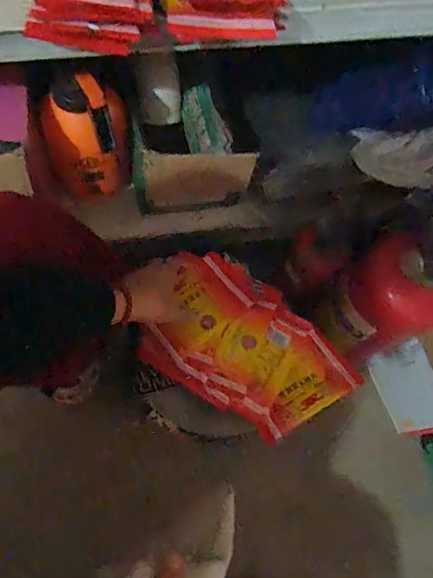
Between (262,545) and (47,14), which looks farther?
(262,545)

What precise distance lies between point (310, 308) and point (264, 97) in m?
0.35

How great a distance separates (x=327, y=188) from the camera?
2.537 ft

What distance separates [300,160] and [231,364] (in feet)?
1.19

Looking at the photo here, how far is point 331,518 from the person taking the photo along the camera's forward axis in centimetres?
87.3

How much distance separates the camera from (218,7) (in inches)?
16.49

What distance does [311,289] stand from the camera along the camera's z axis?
77.5 centimetres

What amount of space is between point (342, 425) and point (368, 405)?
0.06m

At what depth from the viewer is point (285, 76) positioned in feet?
2.42

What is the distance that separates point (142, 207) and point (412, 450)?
62.3 cm

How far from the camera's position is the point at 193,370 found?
0.63m

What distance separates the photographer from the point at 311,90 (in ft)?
2.43

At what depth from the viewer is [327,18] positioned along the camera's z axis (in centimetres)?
49.0

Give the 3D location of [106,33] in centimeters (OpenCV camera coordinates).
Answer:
(-10.5, -24.4, 42.0)

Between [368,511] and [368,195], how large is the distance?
540mm

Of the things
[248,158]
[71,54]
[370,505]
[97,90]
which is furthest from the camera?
[370,505]

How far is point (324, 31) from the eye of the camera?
50.2 cm

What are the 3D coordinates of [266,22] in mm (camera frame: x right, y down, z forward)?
(48, -257, 435)

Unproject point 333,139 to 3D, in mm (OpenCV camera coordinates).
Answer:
(187, -244, 754)

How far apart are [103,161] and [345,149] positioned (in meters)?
0.39

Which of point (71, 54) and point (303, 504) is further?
point (303, 504)

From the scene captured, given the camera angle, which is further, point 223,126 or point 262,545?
point 262,545

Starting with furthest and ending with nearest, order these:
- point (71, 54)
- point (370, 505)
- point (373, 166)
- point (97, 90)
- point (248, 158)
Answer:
point (370, 505) → point (373, 166) → point (248, 158) → point (97, 90) → point (71, 54)
